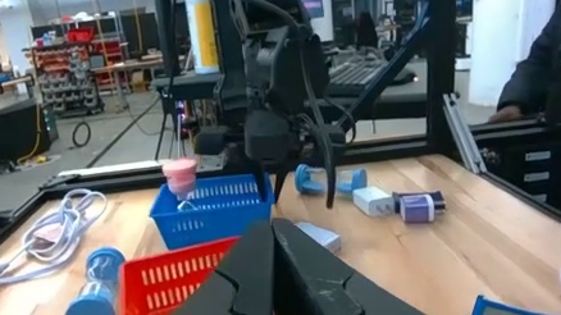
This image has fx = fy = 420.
| which farther the surface at column 132, row 26 or the surface at column 302, row 90 | The surface at column 132, row 26. |
| the surface at column 7, row 193 distance to camera | 3.09 m. |
| 3D distance between the surface at column 269, row 201 and the surface at column 7, row 193 | 3.38 m. |
| the surface at column 89, row 101 depth (from camera) | 4.72 m. |
